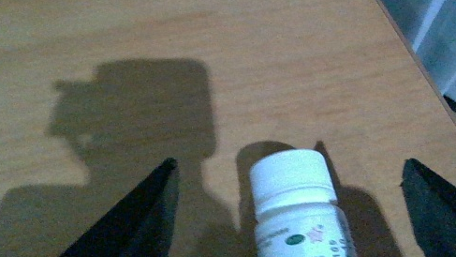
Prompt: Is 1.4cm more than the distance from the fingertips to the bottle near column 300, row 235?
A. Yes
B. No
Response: B

